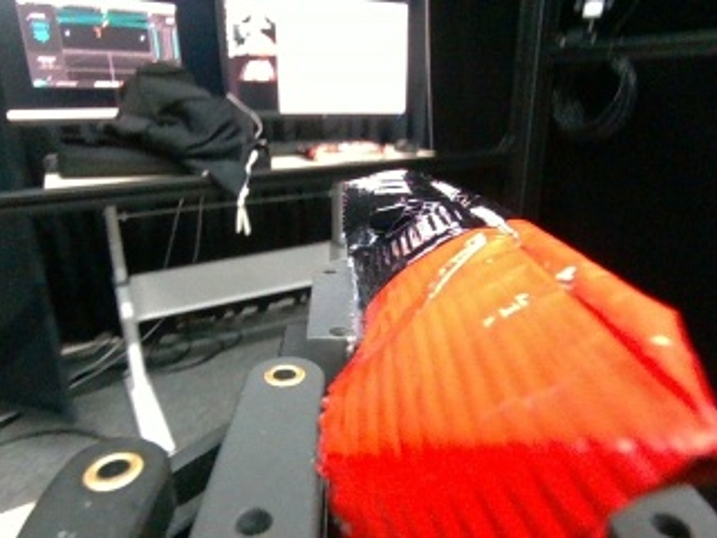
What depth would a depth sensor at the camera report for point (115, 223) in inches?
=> 52.2 inches.
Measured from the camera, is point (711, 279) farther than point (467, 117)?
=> Nope.
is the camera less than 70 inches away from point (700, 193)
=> Yep.
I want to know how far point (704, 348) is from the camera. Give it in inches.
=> 43.7 inches.
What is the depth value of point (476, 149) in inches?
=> 54.2 inches.
